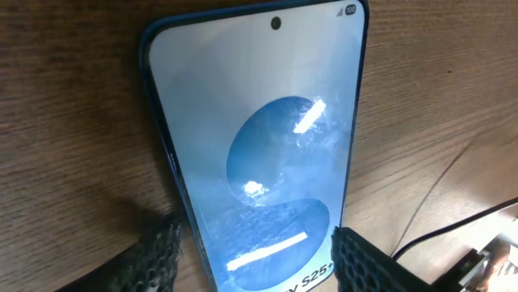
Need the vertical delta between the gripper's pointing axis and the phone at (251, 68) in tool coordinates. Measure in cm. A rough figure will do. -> Nudge it 6 cm up.
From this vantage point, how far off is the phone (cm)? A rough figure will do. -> Approximately 7 cm.
